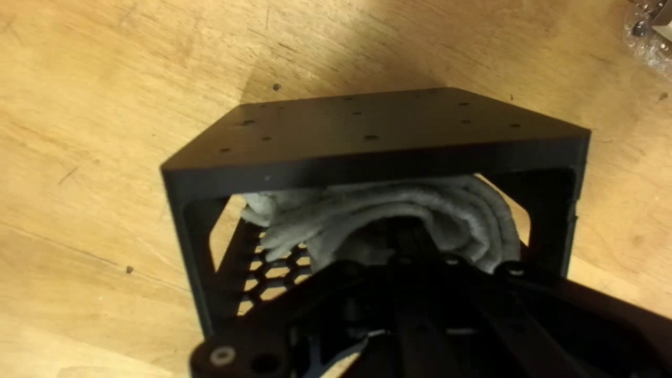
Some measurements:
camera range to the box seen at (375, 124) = 15.5 centimetres.
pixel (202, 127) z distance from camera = 24.4 centimetres.
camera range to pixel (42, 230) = 26.5 centimetres.
